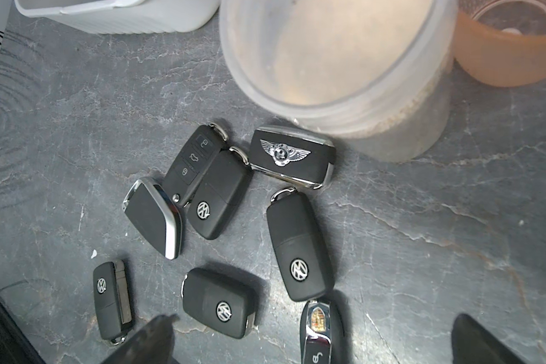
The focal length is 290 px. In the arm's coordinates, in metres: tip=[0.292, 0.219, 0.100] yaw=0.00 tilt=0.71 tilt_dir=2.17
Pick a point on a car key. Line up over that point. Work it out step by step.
Car key: pixel (300, 249)
Where the gripper would land: (379, 262)
Gap right in the image ≈ -0.047 m
Gap up in the image ≈ 0.006 m
Image right, in the arm's axes = (cos(yaw), sin(yaw)) = (cos(0.00), sin(0.00)) = (1.000, 0.000)
Image up, in the arm's axes = (-sin(yaw), cos(yaw)) = (0.000, 1.000)
Move = gap right × image right + gap up × image up = -0.047 × (1.000, 0.000) + 0.006 × (0.000, 1.000) = (-0.047, 0.006) m
Goal = tip + move = (0.292, 0.219) + (-0.047, 0.006) = (0.245, 0.225) m
Distance to move = √((-0.047)² + 0.006²) = 0.047 m
Lined up to begin with (within 0.02 m)? 0.047 ≥ 0.02, so no
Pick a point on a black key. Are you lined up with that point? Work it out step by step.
Black key: pixel (226, 180)
Where the gripper would land: (379, 262)
Gap right in the image ≈ -0.111 m
Gap up in the image ≈ 0.048 m
Image right, in the arm's axes = (cos(yaw), sin(yaw)) = (cos(0.00), sin(0.00)) = (1.000, 0.000)
Image up, in the arm's axes = (-sin(yaw), cos(yaw)) = (0.000, 1.000)
Move = gap right × image right + gap up × image up = -0.111 × (1.000, 0.000) + 0.048 × (0.000, 1.000) = (-0.111, 0.048) m
Goal = tip + move = (0.292, 0.219) + (-0.111, 0.048) = (0.181, 0.267) m
Distance to move = √((-0.111)² + 0.048²) = 0.121 m
Lined up (within 0.02 m)? 0.121 ≥ 0.02, so no
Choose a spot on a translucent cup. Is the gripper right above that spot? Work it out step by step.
Translucent cup: pixel (339, 6)
Where the gripper would land: (379, 262)
Gap right in the image ≈ 0.012 m, after correcting for the viewing angle (in raw pixels, the point is left of the landing spot)
Gap up in the image ≈ 0.096 m
Image right, in the arm's axes = (cos(yaw), sin(yaw)) = (cos(0.00), sin(0.00)) = (1.000, 0.000)
Image up, in the arm's axes = (-sin(yaw), cos(yaw)) = (0.000, 1.000)
Move = gap right × image right + gap up × image up = 0.012 × (1.000, 0.000) + 0.096 × (0.000, 1.000) = (0.012, 0.096) m
Goal = tip + move = (0.292, 0.219) + (0.012, 0.096) = (0.304, 0.315) m
Distance to move = √(0.012² + 0.096²) = 0.097 m
Lined up (within 0.02 m)? 0.097 ≥ 0.02, so no
